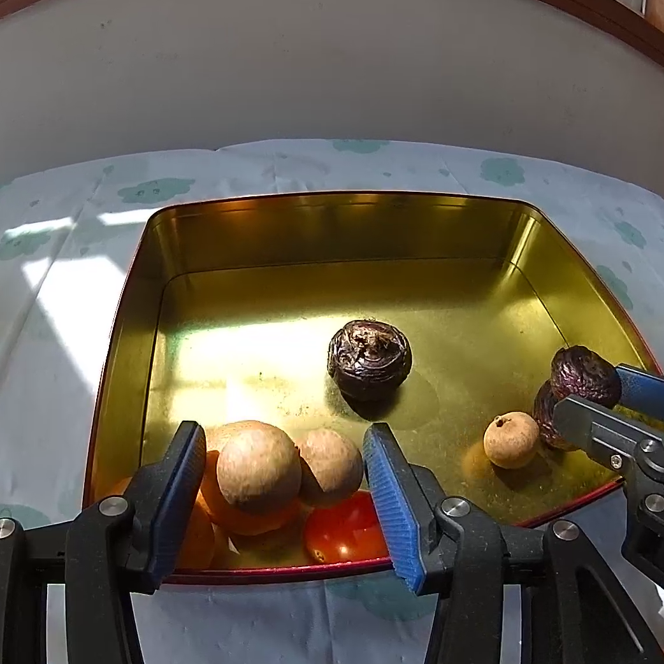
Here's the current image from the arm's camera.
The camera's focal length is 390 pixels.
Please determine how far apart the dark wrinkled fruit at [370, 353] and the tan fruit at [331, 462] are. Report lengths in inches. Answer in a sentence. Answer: distance from the dark wrinkled fruit at [370, 353] to the tan fruit at [331, 462] is roughly 2.5 in
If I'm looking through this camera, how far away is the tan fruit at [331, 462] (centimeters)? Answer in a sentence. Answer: In camera coordinates, the tan fruit at [331, 462] has a depth of 11.0 cm.
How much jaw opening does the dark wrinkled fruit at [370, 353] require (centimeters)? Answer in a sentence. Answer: Edge to edge, the dark wrinkled fruit at [370, 353] spans 3.6 cm.
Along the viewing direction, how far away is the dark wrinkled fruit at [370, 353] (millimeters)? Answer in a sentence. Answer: Along the camera's viewing axis, the dark wrinkled fruit at [370, 353] is 163 mm out.
